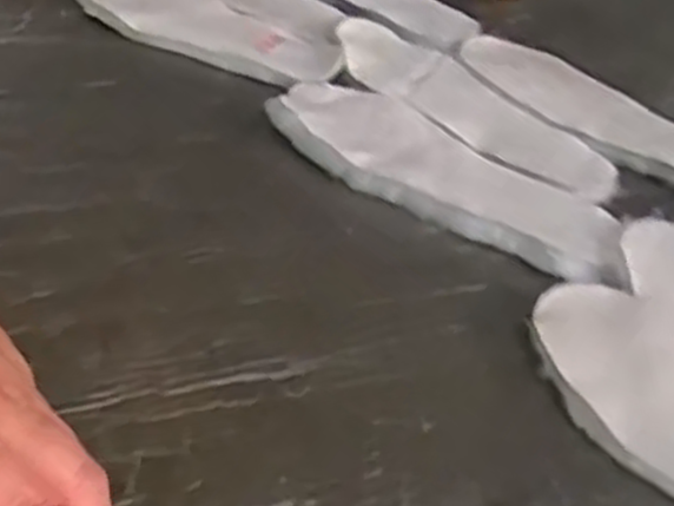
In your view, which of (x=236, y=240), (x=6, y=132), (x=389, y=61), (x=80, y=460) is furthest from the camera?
(x=389, y=61)

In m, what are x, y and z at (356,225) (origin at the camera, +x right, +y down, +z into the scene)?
(0.012, -0.018, 0.597)

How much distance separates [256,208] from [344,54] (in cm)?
19.3

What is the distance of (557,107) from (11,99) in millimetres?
414

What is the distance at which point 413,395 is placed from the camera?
0.485 m

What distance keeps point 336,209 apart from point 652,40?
16.88 inches

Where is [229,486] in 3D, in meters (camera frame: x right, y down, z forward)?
(-0.049, 0.105, 0.423)

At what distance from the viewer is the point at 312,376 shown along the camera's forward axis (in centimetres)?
48.2

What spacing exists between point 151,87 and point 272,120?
0.112m

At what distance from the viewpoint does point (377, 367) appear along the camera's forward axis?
0.498 metres

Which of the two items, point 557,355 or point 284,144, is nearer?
point 557,355

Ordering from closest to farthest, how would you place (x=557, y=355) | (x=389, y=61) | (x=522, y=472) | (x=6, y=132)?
(x=522, y=472) < (x=557, y=355) < (x=6, y=132) < (x=389, y=61)

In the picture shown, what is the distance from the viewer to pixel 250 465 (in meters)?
0.432

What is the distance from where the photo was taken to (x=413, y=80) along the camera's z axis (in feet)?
2.374

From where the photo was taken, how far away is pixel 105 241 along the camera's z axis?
1.813ft

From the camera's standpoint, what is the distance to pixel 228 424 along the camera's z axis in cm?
45.1

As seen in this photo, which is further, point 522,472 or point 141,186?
point 141,186

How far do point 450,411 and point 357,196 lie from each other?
7.24 inches

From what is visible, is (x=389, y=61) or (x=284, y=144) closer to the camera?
(x=284, y=144)

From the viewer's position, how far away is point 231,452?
1.433 feet

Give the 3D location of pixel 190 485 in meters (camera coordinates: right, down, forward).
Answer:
(-0.066, 0.104, 0.421)

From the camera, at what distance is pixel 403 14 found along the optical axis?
82.6 centimetres

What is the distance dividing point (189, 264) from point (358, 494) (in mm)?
179
